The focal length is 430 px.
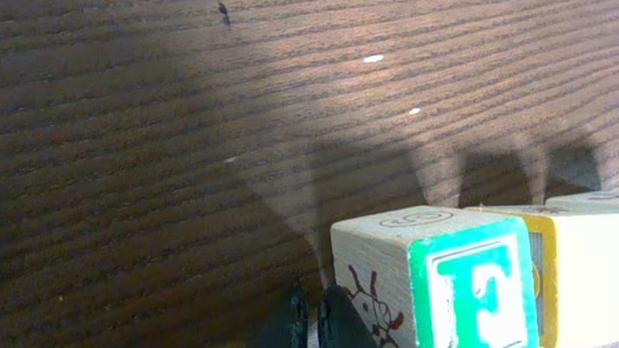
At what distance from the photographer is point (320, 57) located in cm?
10.3

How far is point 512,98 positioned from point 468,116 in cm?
1.9

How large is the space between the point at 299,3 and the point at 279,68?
0.055 ft

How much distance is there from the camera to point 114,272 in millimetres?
85

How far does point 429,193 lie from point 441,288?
4.1cm

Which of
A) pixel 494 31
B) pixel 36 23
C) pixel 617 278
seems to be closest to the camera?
pixel 36 23

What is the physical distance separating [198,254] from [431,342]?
0.049 metres

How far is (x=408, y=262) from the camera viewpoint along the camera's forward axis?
0.077 metres

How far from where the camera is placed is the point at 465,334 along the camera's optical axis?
0.266ft

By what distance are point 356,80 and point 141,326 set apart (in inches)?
2.86

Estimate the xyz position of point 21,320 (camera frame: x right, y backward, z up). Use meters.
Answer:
(-0.052, -0.078, -0.026)

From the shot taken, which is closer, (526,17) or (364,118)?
(364,118)

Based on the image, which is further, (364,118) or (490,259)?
(364,118)

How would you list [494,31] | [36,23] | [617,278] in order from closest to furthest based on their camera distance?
[36,23], [617,278], [494,31]

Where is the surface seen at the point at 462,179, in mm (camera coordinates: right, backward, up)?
(43, -120, -2)

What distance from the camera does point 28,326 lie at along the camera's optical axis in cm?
7.9

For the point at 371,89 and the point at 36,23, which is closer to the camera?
the point at 36,23

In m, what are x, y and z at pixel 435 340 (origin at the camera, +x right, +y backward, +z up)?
(0.023, -0.079, -0.030)

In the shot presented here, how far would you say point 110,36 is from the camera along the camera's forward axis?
0.275 ft

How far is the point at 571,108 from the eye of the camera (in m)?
0.140

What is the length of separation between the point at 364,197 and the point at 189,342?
51 mm

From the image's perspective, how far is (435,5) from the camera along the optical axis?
117 mm

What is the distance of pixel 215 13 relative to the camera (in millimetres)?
92
